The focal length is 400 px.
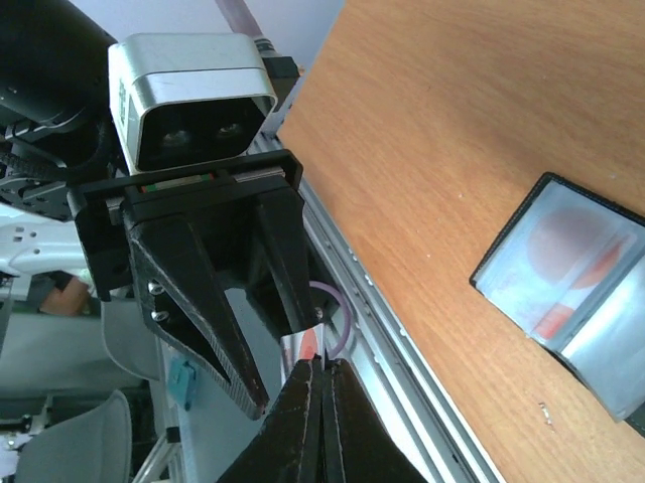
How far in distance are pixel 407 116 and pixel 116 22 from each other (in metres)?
0.43

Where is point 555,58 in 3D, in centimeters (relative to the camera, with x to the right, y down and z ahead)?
(18.2, -13.9, 30.2)

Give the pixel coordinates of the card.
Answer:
[308,345]

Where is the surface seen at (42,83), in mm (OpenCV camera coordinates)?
(-120, -67, 170)

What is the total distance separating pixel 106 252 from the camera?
0.17 m

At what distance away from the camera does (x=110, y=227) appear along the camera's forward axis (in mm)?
162

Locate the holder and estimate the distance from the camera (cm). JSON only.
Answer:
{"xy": [569, 282], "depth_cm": 25.5}

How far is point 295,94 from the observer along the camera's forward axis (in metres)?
0.66

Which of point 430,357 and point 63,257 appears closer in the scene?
point 430,357

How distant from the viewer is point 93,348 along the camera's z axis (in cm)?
293.3

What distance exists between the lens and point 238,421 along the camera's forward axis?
1.900ft

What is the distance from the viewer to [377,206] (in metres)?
0.43

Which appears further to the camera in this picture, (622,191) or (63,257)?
(63,257)

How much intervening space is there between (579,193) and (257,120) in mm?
230

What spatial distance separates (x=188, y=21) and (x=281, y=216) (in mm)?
536

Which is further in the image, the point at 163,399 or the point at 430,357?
the point at 163,399

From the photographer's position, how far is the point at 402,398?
1.188 feet

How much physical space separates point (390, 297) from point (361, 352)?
0.07 meters

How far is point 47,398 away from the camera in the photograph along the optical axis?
9.004 ft
